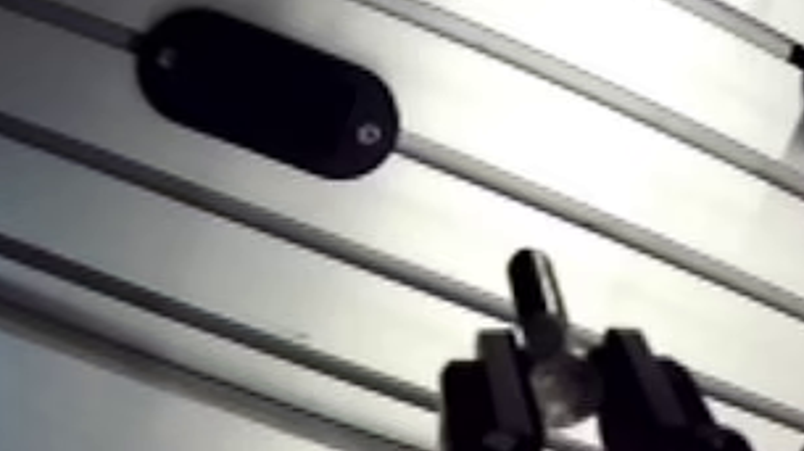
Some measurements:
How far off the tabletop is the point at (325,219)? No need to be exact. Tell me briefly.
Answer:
It's 0.00 metres up.
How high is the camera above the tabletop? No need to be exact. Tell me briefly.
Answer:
The camera is at 0.39 metres.
